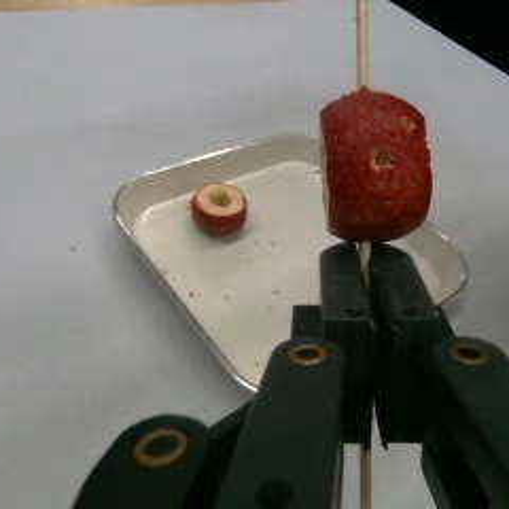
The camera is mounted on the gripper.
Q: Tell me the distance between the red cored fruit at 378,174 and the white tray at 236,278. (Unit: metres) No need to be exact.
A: 0.16 metres
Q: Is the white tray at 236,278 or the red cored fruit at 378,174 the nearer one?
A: the red cored fruit
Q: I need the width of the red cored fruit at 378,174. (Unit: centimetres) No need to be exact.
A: 2 centimetres
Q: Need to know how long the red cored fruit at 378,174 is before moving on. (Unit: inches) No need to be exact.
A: 1 inch
